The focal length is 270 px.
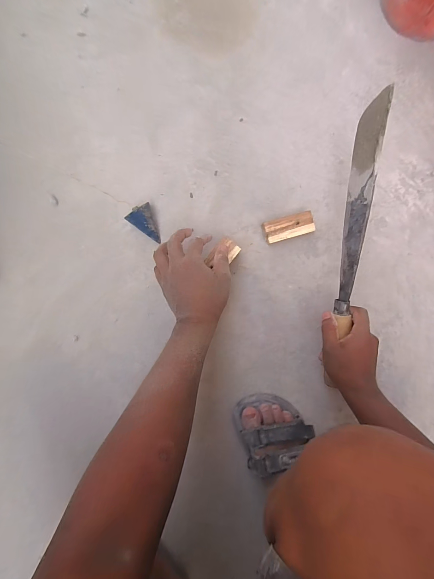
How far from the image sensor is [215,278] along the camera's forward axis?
0.353 meters

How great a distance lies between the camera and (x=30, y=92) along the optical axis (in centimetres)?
46.5

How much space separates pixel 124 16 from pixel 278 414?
71.9 centimetres

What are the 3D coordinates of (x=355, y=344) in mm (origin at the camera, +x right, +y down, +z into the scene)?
(195, 77, 377)

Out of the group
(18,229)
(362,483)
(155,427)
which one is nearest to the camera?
(362,483)

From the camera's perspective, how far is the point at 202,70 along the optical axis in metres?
0.464

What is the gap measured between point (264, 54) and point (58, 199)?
1.439 ft

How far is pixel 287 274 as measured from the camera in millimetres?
471

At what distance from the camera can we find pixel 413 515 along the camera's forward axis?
12.1 centimetres

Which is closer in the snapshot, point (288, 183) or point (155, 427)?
point (155, 427)

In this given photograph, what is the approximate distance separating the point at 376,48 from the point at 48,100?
57.4 centimetres

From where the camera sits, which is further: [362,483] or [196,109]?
[196,109]

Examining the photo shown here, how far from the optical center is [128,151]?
18.21 inches

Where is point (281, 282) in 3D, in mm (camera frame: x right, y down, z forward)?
(113, -13, 472)

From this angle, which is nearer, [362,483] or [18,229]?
[362,483]

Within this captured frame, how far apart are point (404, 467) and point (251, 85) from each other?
557mm

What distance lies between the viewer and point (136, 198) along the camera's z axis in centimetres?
46.1

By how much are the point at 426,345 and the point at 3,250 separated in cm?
75.1

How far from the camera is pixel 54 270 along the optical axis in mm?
466

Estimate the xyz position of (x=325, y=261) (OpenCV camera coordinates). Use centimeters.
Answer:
(19.0, -4.9, 47.0)

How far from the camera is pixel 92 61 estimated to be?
0.457m

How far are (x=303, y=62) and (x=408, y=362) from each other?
0.554m

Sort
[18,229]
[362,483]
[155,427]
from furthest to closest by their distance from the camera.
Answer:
[18,229] > [155,427] > [362,483]
